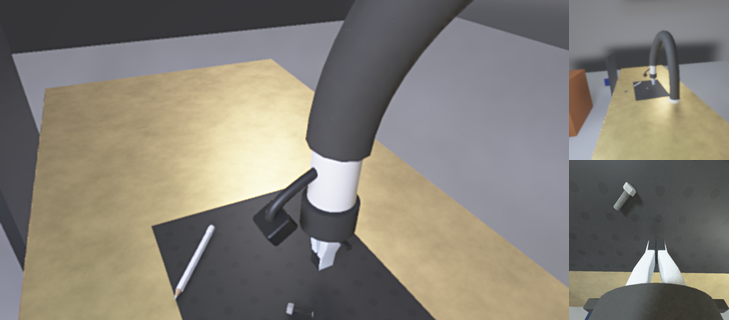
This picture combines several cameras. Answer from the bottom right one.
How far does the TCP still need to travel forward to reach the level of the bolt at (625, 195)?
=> Estimated 2.1 centimeters.
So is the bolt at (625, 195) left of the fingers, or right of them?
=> I'm going with left.
